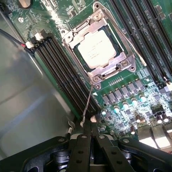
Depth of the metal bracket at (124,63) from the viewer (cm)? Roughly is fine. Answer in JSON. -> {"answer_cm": 19}
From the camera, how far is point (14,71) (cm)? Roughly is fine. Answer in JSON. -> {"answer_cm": 18}
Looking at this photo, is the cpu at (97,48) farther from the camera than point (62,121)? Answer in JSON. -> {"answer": false}
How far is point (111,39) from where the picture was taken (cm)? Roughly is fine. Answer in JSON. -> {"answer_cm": 19}
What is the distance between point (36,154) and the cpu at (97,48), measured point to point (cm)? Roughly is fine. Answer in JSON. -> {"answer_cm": 15}
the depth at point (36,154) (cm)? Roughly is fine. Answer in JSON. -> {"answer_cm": 8}
